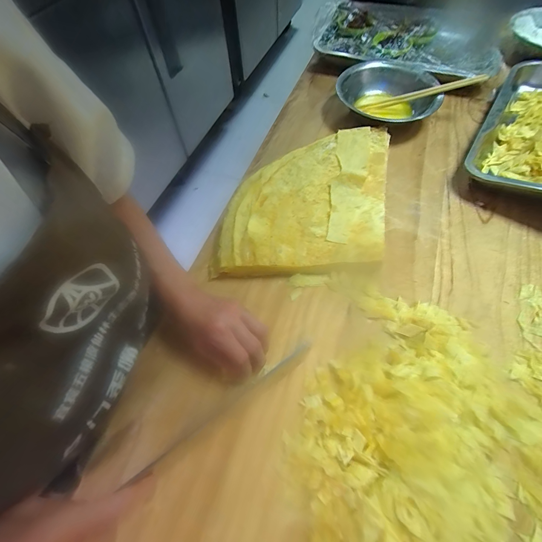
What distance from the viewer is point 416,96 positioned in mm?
539

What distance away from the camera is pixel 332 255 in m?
0.39

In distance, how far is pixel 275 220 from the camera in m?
0.41

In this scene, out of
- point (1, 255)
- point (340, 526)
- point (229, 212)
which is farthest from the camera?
point (229, 212)

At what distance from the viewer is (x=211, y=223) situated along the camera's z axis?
163.4cm

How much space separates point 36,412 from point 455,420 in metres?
0.35

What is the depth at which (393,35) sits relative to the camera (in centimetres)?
62.4

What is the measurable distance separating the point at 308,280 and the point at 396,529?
26.4cm

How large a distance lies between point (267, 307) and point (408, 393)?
0.613 ft

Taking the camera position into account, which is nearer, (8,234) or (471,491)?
(8,234)

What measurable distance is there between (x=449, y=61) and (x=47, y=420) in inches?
35.74

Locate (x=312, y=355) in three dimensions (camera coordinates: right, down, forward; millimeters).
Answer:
(51, 104, 351)

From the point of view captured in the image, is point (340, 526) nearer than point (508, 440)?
Yes

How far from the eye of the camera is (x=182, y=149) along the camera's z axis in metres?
1.31

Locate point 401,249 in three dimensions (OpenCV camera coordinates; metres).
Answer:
(0.195, -0.033, 0.426)

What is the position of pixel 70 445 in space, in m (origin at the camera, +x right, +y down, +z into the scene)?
(-0.139, 0.120, 0.196)

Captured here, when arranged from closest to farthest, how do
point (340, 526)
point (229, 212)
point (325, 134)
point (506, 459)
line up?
point (340, 526), point (506, 459), point (229, 212), point (325, 134)

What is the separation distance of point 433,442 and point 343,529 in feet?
0.38

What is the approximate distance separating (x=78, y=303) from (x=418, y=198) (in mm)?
489

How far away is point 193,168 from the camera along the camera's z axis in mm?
1657

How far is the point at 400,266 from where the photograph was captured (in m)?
0.41

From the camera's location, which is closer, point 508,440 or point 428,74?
point 508,440

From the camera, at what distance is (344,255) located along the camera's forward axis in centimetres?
39.0
